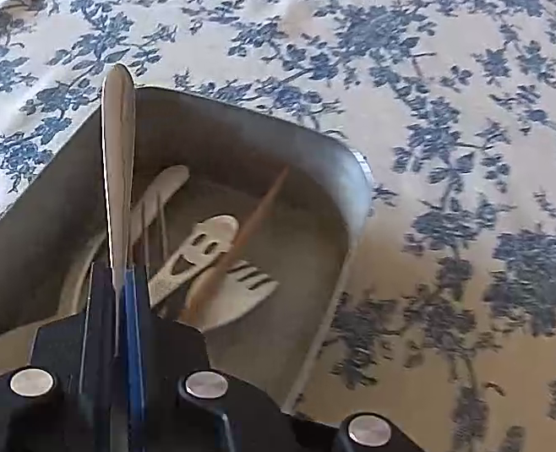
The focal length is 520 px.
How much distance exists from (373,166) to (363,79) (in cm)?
7.2

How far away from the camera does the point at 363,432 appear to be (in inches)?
3.08

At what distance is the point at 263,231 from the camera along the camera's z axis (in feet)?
0.811

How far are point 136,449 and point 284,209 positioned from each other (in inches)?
7.18

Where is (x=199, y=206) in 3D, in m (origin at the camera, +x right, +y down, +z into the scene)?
(-0.038, -0.009, 0.249)

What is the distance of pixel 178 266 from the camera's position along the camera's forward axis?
0.214 metres

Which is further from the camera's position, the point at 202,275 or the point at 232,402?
the point at 202,275

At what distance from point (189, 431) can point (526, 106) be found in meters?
0.333

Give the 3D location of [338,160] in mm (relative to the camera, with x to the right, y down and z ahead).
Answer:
(26, -26, 215)

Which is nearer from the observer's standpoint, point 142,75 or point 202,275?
point 202,275

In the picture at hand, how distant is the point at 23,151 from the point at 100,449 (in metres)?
0.239

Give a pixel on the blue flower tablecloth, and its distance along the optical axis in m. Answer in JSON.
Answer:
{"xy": [501, 107], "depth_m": 0.320}

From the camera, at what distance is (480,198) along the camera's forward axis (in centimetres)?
27.5

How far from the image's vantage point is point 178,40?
1.115 ft

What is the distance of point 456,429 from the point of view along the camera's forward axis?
200 mm

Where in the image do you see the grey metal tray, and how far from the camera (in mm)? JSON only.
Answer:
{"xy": [340, 209], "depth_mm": 229}

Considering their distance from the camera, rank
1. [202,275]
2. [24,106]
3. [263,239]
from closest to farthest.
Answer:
1. [202,275]
2. [263,239]
3. [24,106]

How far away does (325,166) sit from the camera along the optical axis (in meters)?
0.222

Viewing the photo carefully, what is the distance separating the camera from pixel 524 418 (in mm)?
204
